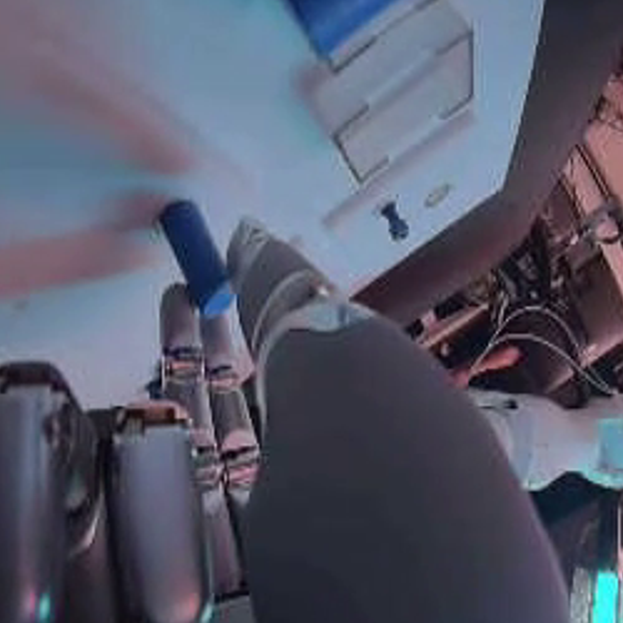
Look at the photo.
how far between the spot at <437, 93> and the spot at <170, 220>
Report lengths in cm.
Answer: around 12.0 cm
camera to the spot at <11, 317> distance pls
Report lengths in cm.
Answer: around 11.3 cm
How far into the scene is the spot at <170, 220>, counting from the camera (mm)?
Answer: around 125 mm
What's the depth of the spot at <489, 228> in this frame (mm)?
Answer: around 431 mm
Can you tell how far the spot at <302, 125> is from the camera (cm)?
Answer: around 14.2 cm
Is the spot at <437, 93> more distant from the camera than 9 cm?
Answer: yes
